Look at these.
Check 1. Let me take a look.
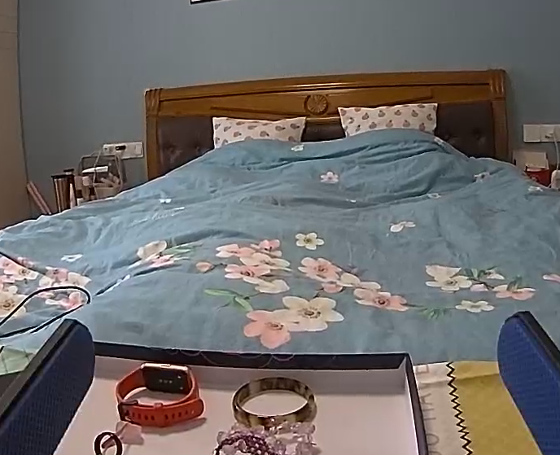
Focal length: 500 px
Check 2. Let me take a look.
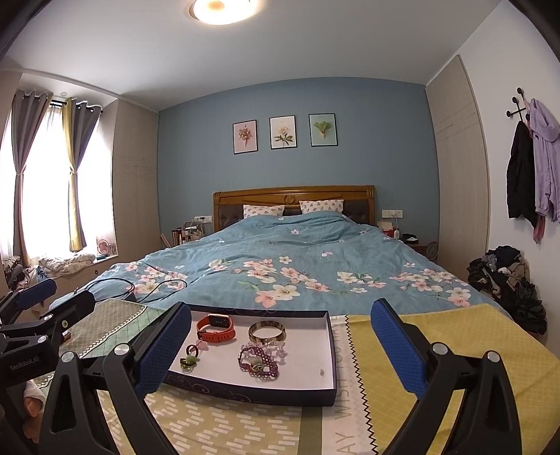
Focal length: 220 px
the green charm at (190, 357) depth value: 26 cm
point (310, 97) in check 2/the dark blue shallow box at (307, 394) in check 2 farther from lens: point (310, 97) in check 2
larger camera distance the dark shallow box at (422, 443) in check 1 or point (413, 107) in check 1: point (413, 107) in check 1
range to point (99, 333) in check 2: 29 cm
